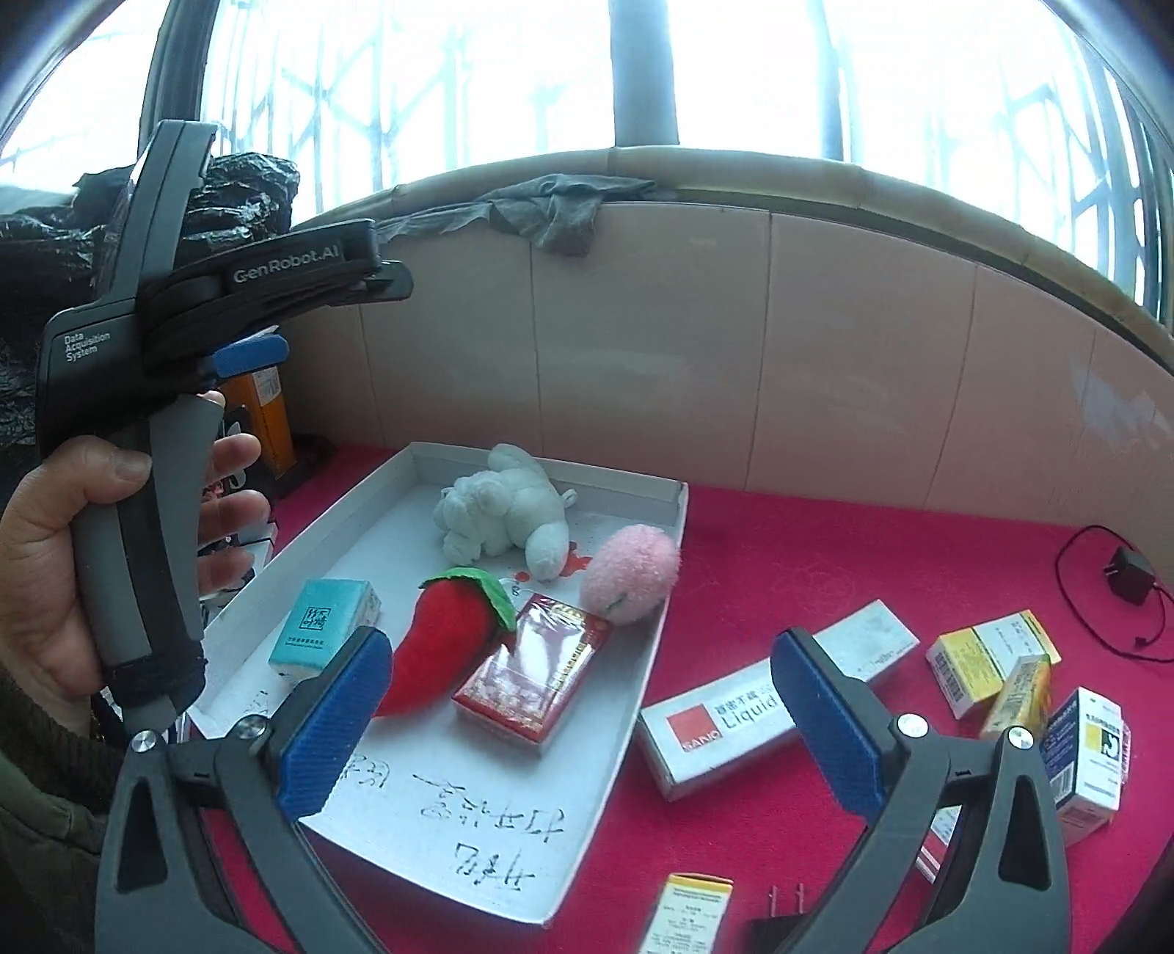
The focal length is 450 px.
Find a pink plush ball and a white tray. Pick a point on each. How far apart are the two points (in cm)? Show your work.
Pink plush ball: pixel (632, 565), depth ≈ 23.0 cm
White tray: pixel (663, 514), depth ≈ 35.5 cm
Difference in the image plane ≈ 4.5 cm
Depth difference = 35.5 - 23.0 = 12.5 cm
Total distance = √(difference in the image plane² + depth difference²) = √(4.5² + 12.5²) = 13.3 cm
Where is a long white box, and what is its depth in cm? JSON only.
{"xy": [770, 709], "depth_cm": 19.0}
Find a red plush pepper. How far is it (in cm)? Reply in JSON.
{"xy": [441, 646], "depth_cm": 21.9}
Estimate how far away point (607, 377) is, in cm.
38.7
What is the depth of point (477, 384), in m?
0.422
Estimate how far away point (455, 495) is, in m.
0.303
